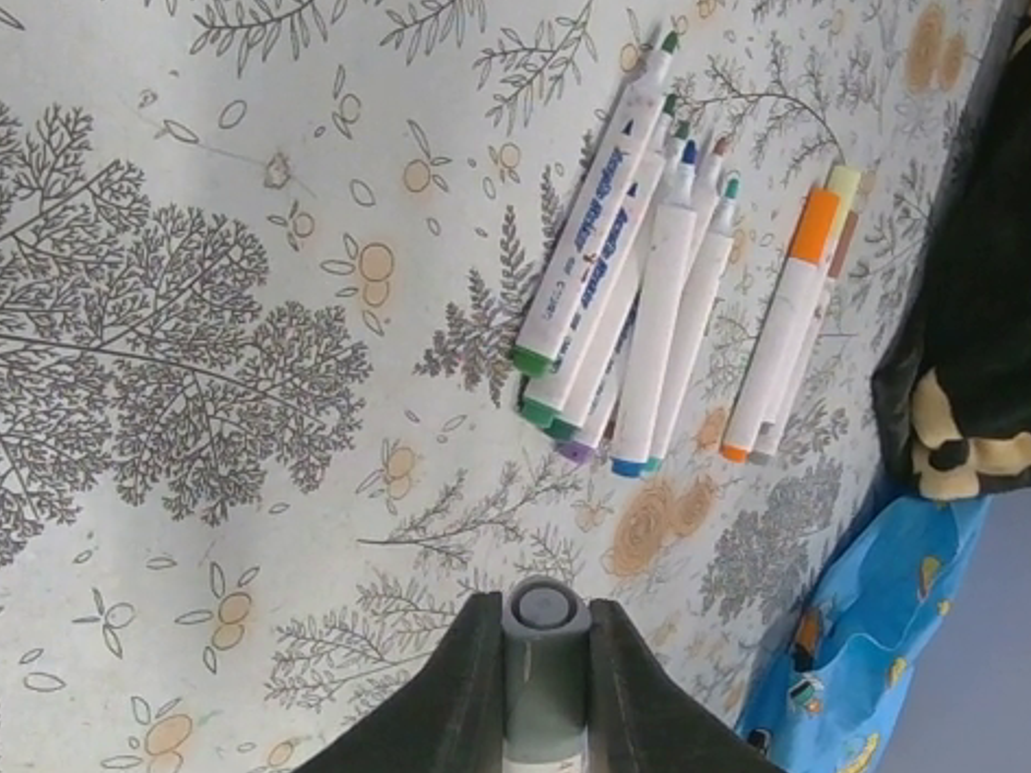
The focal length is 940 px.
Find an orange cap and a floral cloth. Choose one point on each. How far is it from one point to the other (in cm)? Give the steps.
Orange cap: pixel (822, 201), depth ≈ 40.0 cm
Floral cloth: pixel (95, 221), depth ≈ 18.0 cm
Gap in the image plane ≈ 21.3 cm
Depth gap = 40.0 - 18.0 = 22.0 cm
Total distance = √(gap in the image plane² + depth gap²) = √(21.3² + 22.0²) = 30.6 cm
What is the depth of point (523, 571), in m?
0.342
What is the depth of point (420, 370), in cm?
26.3
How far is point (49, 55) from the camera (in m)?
0.164
